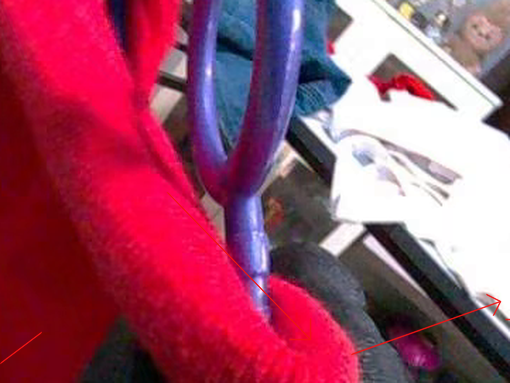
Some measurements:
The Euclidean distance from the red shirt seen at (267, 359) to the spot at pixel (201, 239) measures 15 millimeters.
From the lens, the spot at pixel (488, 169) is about 584 millimeters away.
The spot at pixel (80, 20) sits 73 millimeters from the camera.
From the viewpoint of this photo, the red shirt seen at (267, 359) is 55 millimeters away.
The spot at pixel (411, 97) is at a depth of 706 millimeters.
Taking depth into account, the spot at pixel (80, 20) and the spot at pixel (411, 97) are 671 millimeters apart.
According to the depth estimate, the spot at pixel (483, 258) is 557 millimeters from the camera.
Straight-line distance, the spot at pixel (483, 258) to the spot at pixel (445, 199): 63 millimeters.
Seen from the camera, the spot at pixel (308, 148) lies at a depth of 601 millimeters.
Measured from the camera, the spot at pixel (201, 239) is 62 millimeters away.
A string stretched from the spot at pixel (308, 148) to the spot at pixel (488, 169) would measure 171 millimeters.
